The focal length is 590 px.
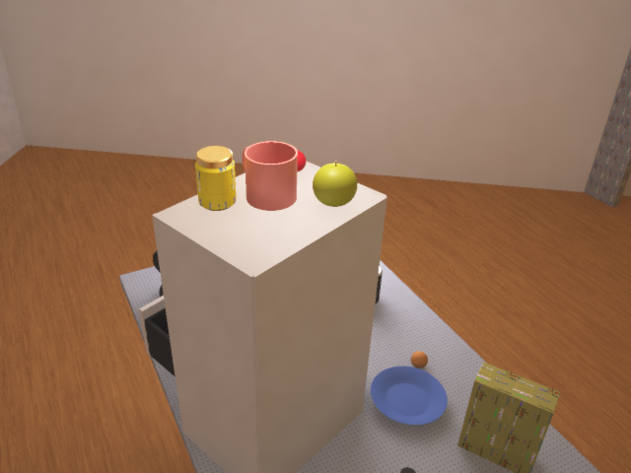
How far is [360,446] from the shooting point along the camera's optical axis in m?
1.326

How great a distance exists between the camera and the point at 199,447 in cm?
130.2

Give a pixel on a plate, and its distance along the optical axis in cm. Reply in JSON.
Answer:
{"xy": [408, 395], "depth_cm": 145.0}

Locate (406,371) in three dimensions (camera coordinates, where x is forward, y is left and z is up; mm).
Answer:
(1498, -227, -336)

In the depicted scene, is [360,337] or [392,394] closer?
[360,337]

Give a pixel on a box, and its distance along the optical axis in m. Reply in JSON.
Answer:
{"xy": [507, 419], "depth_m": 1.229}

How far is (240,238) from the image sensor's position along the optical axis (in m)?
0.959

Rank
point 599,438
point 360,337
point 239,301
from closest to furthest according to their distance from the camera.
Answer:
point 239,301, point 360,337, point 599,438

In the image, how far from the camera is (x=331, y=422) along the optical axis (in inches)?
51.15

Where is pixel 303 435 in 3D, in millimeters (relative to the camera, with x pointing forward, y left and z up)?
(1216, 26, -407)

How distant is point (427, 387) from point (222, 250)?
76.4 centimetres

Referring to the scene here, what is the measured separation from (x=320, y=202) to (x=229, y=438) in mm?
506

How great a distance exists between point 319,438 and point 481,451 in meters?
0.352

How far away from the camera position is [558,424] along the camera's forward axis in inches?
95.86

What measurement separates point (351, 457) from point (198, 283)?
0.577 m

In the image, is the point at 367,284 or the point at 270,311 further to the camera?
the point at 367,284

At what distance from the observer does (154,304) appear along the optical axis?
1267 millimetres

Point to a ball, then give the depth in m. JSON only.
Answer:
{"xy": [419, 359], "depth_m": 1.507}

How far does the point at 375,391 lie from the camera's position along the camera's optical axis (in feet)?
4.715

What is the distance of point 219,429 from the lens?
118.5 cm

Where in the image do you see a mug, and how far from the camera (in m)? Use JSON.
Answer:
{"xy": [270, 178], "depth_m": 1.000}
